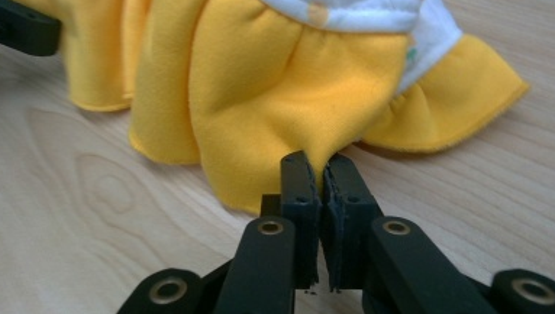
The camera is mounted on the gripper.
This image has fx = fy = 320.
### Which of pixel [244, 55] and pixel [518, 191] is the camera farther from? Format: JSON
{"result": "pixel [518, 191]"}

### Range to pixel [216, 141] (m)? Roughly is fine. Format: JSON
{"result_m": 0.10}

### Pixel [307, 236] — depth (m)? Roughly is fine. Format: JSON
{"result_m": 0.07}

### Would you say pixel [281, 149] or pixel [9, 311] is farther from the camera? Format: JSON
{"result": "pixel [9, 311]"}

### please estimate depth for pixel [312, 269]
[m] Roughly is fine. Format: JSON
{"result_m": 0.08}

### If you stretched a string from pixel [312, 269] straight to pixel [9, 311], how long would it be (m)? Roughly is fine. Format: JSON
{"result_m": 0.12}

